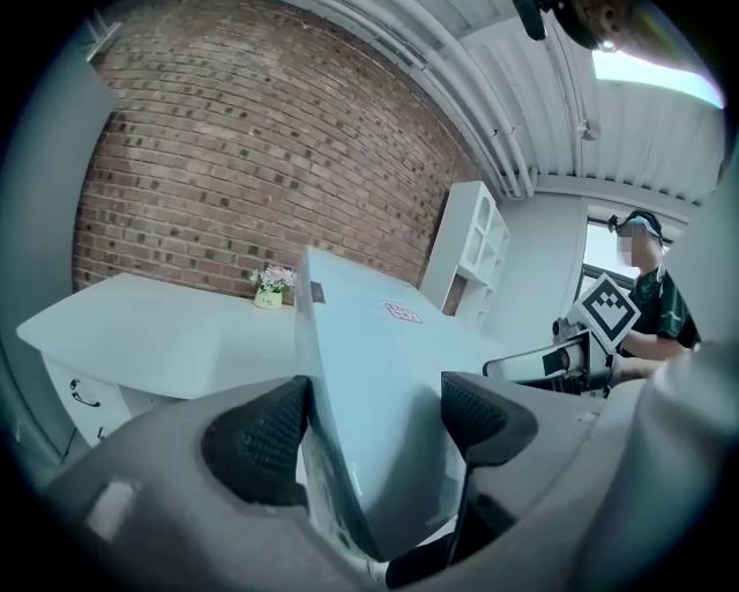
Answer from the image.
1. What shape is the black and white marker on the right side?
The marker is square, tilted so that it looks like a diamond.
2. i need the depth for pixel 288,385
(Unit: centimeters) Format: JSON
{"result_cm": 6.7}
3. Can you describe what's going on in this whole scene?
A gripper with dark, textured finger pads is around a pale, flat-sided object with a red mark on it, in a room with a brick wall and a ribbed ceiling. Behind it are white furniture and a small pot of flowers. On the right, a person wearing headgear is near another device that carries a black and white square marker.
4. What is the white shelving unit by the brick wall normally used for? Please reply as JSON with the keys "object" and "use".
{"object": "shelving unit", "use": "storing and displaying things"}
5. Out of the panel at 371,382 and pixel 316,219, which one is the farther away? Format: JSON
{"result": "pixel 316,219"}
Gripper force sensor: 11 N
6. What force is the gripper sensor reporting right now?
The gripper force sensor is reporting 11 N.
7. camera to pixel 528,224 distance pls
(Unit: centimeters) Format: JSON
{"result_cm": 156.1}
